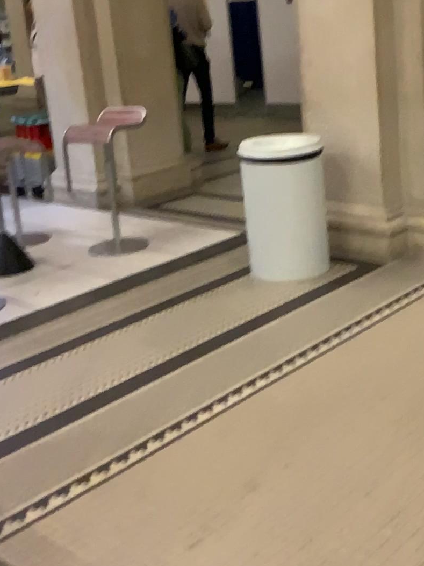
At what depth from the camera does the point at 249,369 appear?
3615 mm

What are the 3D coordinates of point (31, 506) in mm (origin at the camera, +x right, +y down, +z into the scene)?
(-559, 693, 2834)

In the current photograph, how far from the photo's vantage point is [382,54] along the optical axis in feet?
14.7

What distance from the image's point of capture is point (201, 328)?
411 centimetres

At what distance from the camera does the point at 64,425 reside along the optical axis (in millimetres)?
3331

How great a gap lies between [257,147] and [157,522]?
2380 millimetres

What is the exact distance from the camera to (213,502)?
8.94 feet

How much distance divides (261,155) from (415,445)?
6.65ft

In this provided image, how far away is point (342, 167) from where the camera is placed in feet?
16.0

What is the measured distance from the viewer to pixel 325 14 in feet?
15.0

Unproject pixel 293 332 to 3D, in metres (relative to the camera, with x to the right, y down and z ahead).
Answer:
(0.37, 0.23, 3.93)

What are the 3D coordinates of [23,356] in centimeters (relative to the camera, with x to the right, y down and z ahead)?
(-84, 33, 400)

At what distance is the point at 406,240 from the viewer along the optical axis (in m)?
4.81

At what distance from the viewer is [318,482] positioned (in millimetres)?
2756

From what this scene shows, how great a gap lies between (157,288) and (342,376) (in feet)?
5.19
